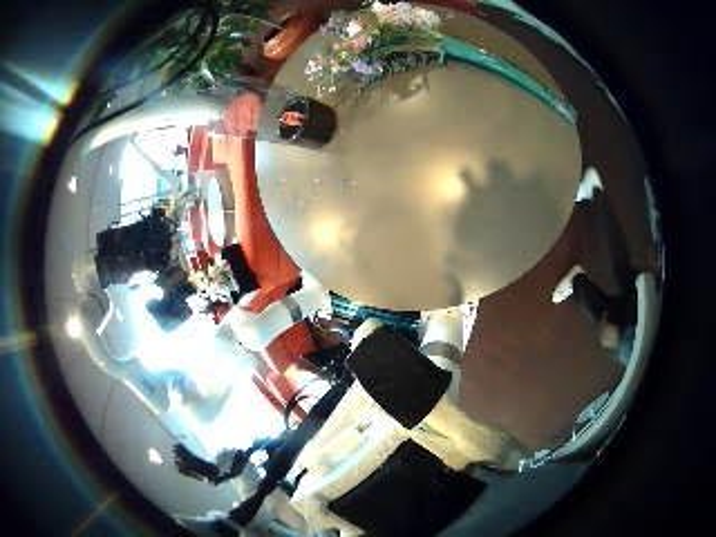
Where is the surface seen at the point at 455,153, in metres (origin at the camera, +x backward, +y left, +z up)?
(-0.223, -0.172, 0.186)

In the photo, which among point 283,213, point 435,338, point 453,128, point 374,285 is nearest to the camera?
point 453,128

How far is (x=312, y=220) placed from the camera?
44.5cm

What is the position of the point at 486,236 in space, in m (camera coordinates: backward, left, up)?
(-0.235, -0.224, 0.047)

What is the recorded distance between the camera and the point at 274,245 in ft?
3.685

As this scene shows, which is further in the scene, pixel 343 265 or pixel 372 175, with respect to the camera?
pixel 343 265

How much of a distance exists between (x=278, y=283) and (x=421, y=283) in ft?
4.106

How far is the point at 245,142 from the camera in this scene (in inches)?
29.16

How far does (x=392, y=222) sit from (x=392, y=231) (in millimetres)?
18

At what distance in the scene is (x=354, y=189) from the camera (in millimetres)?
348

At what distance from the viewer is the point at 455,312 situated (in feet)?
1.135

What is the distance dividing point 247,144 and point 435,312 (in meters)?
1.211

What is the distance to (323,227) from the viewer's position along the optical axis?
429 mm

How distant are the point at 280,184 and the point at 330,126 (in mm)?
250

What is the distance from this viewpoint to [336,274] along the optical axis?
45.0 cm

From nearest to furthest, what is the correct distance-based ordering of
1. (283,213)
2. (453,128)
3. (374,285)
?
(453,128)
(374,285)
(283,213)

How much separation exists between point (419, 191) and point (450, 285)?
7.27 inches

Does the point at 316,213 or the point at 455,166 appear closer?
the point at 455,166

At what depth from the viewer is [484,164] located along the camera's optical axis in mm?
202

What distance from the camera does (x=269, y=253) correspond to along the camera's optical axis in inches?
44.09

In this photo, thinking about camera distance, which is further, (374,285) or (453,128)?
(374,285)

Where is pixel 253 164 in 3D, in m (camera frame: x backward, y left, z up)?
(-0.822, 0.588, 0.593)

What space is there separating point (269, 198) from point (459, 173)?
1.835 feet
